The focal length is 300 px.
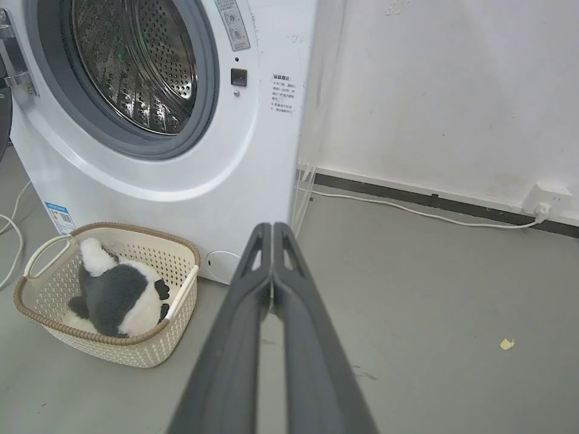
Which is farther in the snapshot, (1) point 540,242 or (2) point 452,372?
(1) point 540,242

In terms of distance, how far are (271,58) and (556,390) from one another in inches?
31.39

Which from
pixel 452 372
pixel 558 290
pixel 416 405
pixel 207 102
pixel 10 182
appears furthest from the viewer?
pixel 10 182

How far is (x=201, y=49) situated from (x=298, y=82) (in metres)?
0.141

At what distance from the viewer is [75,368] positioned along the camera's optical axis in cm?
51.6

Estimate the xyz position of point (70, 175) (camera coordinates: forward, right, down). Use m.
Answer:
(0.570, -0.455, -0.086)

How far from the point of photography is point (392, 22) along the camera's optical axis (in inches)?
28.95

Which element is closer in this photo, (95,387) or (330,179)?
(95,387)

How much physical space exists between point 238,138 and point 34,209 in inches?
31.96

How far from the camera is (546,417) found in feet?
1.809

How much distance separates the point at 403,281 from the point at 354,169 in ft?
1.301

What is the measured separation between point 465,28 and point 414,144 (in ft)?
0.997

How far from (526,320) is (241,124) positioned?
30.70 inches

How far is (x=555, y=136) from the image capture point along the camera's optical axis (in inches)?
32.20

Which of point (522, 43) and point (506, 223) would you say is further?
point (506, 223)

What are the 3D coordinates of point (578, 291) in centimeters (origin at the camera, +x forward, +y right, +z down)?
(79.8, 75.0, 19.4)

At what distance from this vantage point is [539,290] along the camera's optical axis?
79.0 cm

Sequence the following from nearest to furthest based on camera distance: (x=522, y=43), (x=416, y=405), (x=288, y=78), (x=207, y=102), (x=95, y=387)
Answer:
(x=288, y=78) → (x=207, y=102) → (x=95, y=387) → (x=416, y=405) → (x=522, y=43)

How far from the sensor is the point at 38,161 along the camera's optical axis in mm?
568

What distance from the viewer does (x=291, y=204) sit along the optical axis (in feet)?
1.593

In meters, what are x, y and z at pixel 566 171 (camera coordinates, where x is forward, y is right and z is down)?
(0.865, 0.777, -0.128)

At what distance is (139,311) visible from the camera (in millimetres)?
516

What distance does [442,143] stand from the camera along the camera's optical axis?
88.7 centimetres
